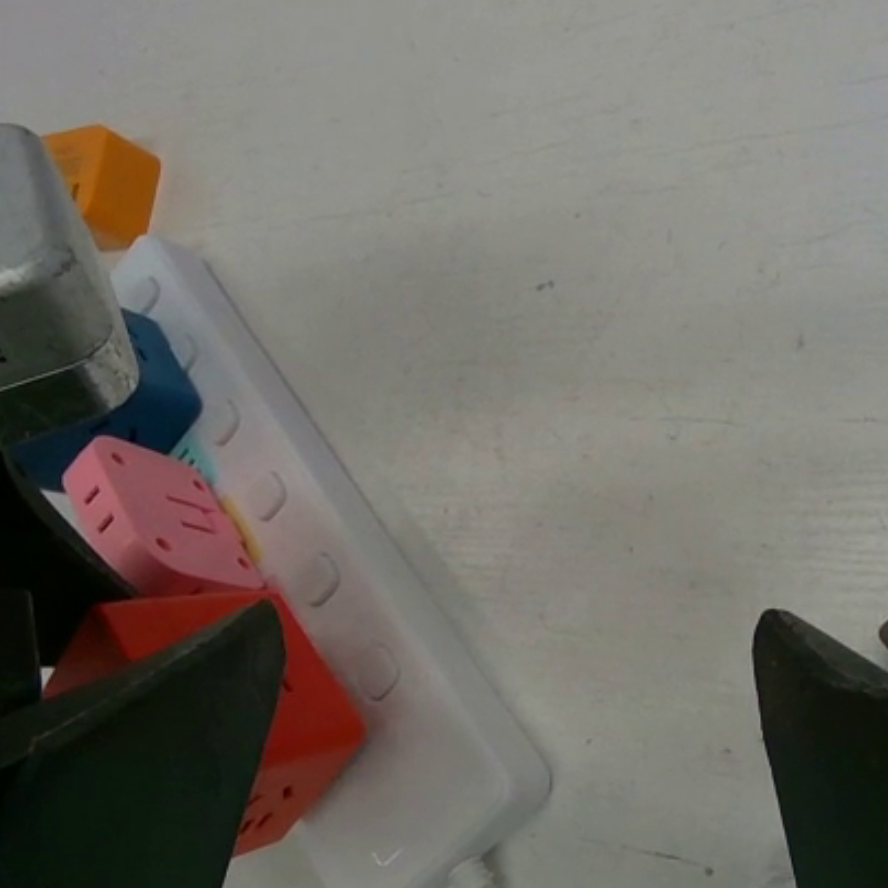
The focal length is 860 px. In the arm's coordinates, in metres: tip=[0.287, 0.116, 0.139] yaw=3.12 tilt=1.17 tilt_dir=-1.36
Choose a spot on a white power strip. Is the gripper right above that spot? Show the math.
White power strip: pixel (447, 777)
Going straight down, the gripper lands at: (732, 670)
Offset right in the image ≈ -0.081 m
Offset up in the image ≈ -0.032 m
Image right, in the arm's axes = (cos(yaw), sin(yaw)) = (cos(3.12), sin(3.12)) = (-1.000, 0.022)
Image up, in the arm's axes = (-sin(yaw), cos(yaw)) = (-0.022, -1.000)
Move = offset right * image right + offset up * image up = -0.081 * (-1.000, 0.022) + (-0.032) * (-0.022, -1.000) = (0.082, 0.030) m
Goal = tip + move = (0.287, 0.116) + (0.082, 0.030) = (0.369, 0.146) m
Distance to move = sqrt(0.082^2 + 0.030^2) = 0.087 m
Lined up (within 0.02 m)? 0.087 >= 0.02, so no
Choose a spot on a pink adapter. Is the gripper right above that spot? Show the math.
Pink adapter: pixel (152, 519)
Going straight down, the gripper lands at: (732, 670)
Offset right in the image ≈ -0.165 m
Offset up in the image ≈ 0.046 m
Image right, in the arm's axes = (cos(yaw), sin(yaw)) = (cos(3.12), sin(3.12)) = (-1.000, 0.022)
Image up, in the arm's axes = (-sin(yaw), cos(yaw)) = (-0.022, -1.000)
Move = offset right * image right + offset up * image up = -0.165 * (-1.000, 0.022) + 0.046 * (-0.022, -1.000) = (0.164, -0.050) m
Goal = tip + move = (0.287, 0.116) + (0.164, -0.050) = (0.451, 0.066) m
Distance to move = sqrt(0.164^2 + (-0.050)^2) = 0.171 m
Lined up (within 0.02 m)? 0.171 >= 0.02, so no
